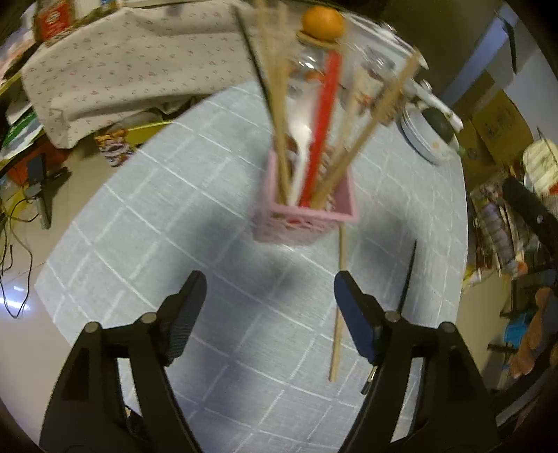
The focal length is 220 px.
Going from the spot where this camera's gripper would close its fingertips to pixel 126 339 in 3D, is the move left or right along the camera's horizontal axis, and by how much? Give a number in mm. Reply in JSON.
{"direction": "left", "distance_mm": 54}

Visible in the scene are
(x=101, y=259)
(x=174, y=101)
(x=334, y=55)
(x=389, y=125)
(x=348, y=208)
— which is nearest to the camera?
(x=334, y=55)

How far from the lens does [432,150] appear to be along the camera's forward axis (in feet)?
1.169

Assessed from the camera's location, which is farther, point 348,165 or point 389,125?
point 389,125

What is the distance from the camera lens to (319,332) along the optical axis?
21.8cm

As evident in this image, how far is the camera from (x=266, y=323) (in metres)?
0.212

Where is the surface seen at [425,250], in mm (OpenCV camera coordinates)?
(271, 53, 297)

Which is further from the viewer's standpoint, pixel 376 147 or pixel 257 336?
pixel 376 147

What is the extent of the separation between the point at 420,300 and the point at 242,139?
373 mm

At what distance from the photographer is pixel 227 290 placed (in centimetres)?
21.7

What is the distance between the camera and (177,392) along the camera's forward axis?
15.8cm

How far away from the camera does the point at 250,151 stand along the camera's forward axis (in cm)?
29.2

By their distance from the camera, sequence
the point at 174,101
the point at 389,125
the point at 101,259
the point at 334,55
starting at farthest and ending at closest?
the point at 174,101
the point at 389,125
the point at 101,259
the point at 334,55

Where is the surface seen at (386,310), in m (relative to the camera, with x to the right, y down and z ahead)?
(0.158, 0.123, 0.242)

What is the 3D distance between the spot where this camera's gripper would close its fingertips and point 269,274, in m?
0.107

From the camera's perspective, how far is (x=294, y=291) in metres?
0.232

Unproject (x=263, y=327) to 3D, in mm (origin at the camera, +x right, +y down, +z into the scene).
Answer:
(-7, 116, 210)

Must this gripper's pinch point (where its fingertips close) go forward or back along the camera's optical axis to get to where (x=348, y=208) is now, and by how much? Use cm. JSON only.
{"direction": "forward", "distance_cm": 4.3}

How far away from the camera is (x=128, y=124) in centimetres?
41.0

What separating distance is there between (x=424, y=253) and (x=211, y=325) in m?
0.343

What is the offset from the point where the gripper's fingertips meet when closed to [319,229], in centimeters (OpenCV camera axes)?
(4.8, -2.5, 6.8)

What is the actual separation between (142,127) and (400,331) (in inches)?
22.80

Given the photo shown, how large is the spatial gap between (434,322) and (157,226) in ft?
1.430

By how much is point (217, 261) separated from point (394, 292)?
0.798 feet

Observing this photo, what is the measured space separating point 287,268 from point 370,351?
0.579 feet

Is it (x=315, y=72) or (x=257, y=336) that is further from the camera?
(x=315, y=72)

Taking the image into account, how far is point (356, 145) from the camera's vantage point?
165mm
